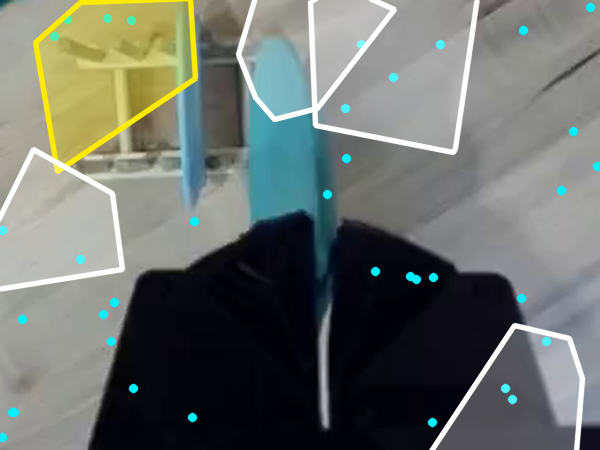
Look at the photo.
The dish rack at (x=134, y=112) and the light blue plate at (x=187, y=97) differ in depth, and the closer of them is the light blue plate.
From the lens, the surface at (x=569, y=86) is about 16 inches away.
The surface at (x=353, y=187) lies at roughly 17 inches from the camera.
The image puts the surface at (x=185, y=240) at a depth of 17 inches.
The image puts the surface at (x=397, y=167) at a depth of 17 inches.
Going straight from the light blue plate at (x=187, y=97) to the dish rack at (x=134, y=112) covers 5 inches.
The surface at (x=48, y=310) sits 17 inches from the camera.
